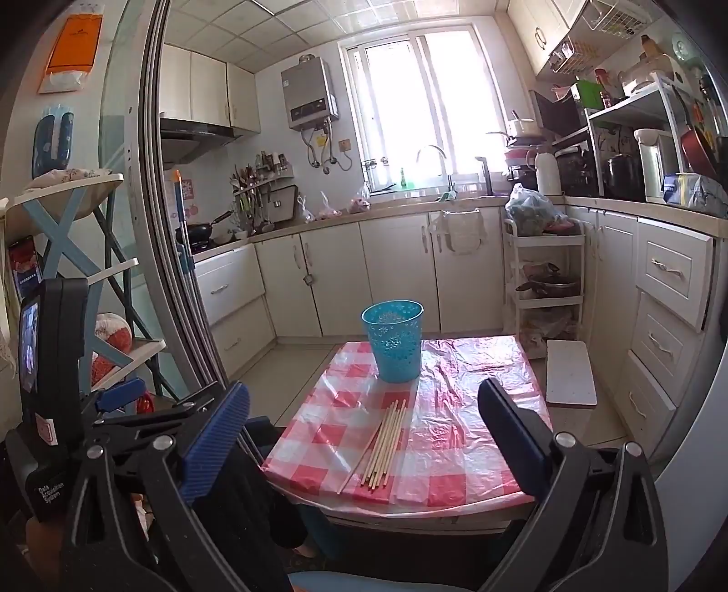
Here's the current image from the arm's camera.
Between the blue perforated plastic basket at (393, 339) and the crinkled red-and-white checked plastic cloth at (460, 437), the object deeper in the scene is the blue perforated plastic basket.
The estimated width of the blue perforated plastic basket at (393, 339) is 114 millimeters.
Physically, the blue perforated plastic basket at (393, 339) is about 195 millimeters in length.
